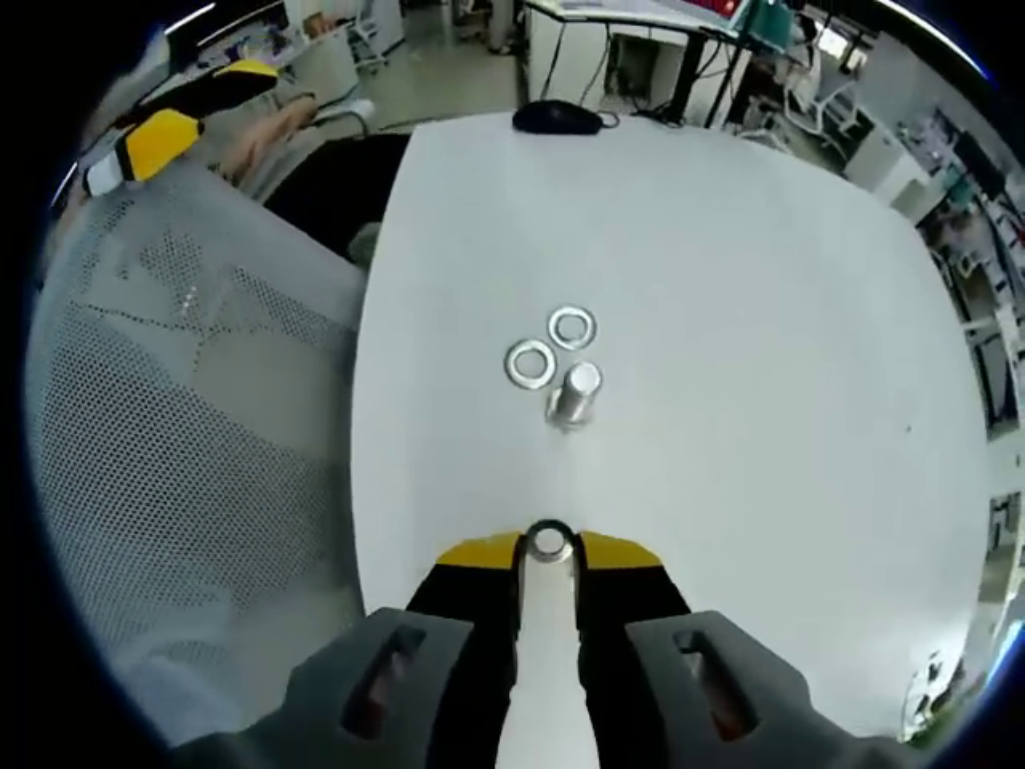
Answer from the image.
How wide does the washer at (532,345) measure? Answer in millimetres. 36 millimetres
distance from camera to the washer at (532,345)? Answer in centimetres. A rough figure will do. 25 centimetres
